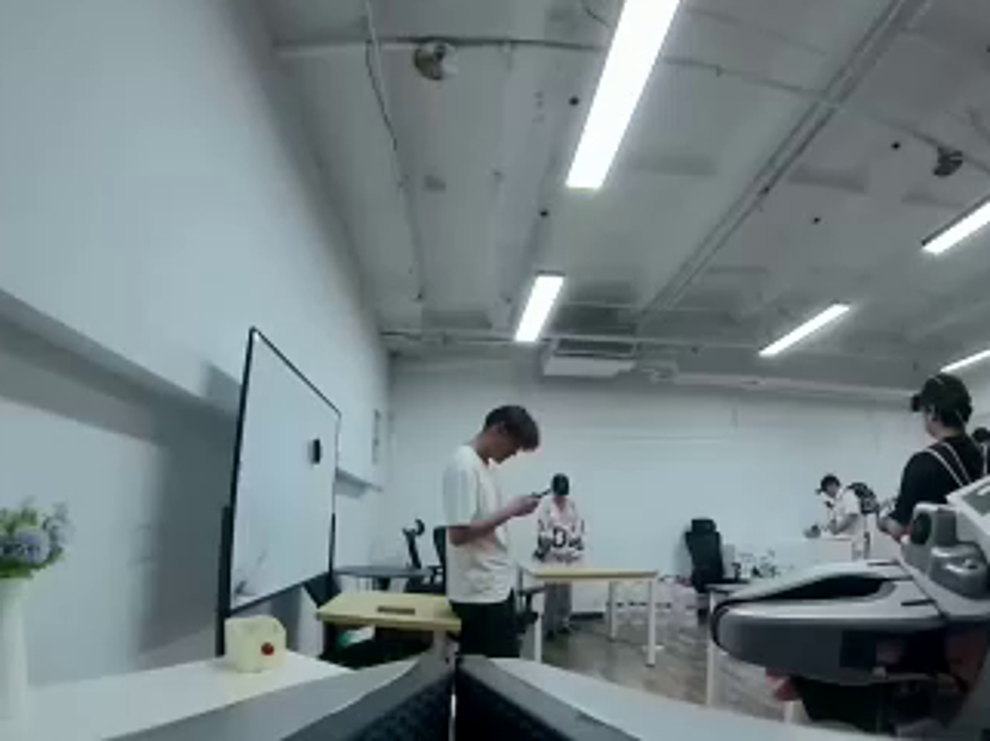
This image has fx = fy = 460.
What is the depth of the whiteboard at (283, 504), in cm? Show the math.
Physical span ≈ 93.8 cm
Opposite edges: (276, 595), (294, 368)
Span in pixels = √((294 - 276)² + (595 - 368)²) = 228 px
Distance from the camera = focal length · physical span / span in pixels = 460 · 93.8 / 228 = 189.2 cm
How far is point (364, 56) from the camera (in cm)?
195.2
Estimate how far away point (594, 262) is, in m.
4.21
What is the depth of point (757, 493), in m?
5.37
